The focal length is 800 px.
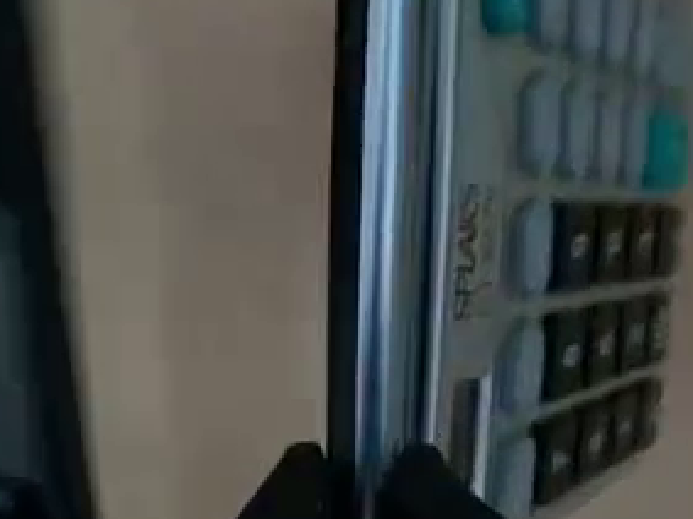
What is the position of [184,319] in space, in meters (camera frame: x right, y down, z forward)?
(-0.050, 0.019, 0.243)

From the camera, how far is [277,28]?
217 millimetres

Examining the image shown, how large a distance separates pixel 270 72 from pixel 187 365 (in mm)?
93

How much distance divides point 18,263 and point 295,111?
10.1cm

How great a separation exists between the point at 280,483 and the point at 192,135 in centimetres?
15.9

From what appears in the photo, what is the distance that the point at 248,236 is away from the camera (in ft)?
0.763

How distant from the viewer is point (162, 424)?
25.4 cm

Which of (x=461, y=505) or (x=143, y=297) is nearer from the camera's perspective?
(x=461, y=505)

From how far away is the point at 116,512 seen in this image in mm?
266

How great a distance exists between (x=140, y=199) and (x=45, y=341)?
0.059 meters

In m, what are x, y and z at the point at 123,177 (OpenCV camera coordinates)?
(-0.066, -0.024, 0.235)

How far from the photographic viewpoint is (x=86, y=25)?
0.226m

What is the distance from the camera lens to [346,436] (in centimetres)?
10.0

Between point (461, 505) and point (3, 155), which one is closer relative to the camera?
point (461, 505)

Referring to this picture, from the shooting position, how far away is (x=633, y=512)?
237 millimetres

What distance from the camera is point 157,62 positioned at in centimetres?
22.5

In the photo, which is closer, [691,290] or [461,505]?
[461,505]

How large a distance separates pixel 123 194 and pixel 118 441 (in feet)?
0.276

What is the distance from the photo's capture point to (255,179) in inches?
8.98

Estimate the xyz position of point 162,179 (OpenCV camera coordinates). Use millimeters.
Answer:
(-54, -23, 233)

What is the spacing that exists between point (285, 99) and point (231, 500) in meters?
0.130
